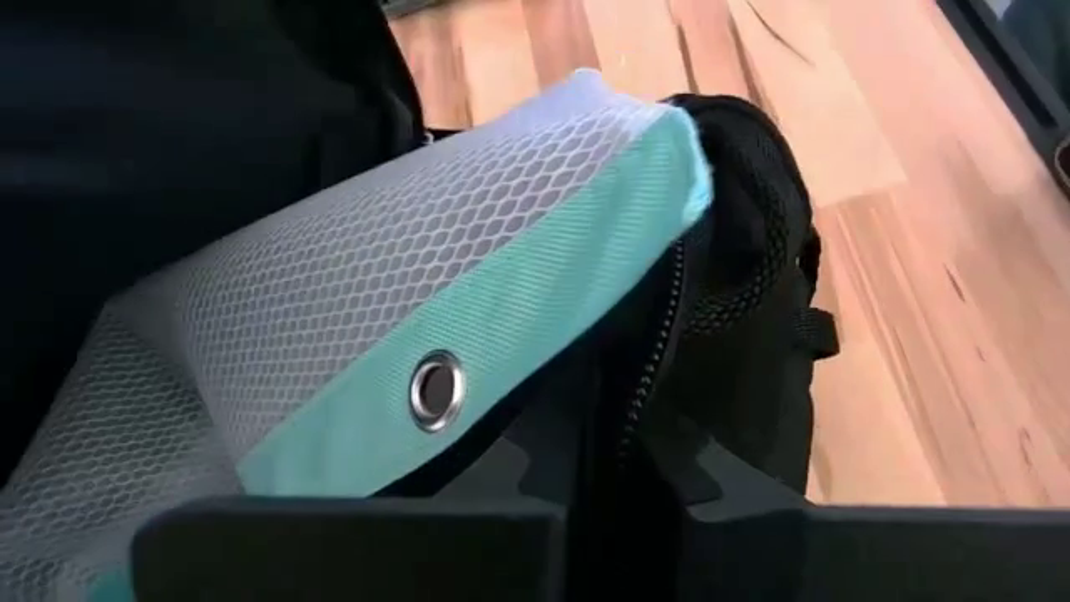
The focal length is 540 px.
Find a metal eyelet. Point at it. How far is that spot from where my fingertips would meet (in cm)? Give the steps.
Where the fingertips would meet: at (589, 401), depth ≈ 11.0 cm
Metal eyelet: at (437, 385), depth ≈ 9.0 cm
Ahead = object depth − fingertip depth = 9.0 − 11.0 = -2.0 cm
Right of the fingertips ≈ -2.7 cm
Down from the fingertips ≈ -0.6 cm
Straight-line distance = √(ahead² + right² + down²) = √((-2.0)² + (-2.7)² + (-0.6)²) = 3.4 cm
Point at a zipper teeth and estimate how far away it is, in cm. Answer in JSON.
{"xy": [644, 390], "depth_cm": 8.1}
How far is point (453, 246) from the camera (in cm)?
9.1
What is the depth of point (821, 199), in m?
0.296
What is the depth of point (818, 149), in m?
0.303
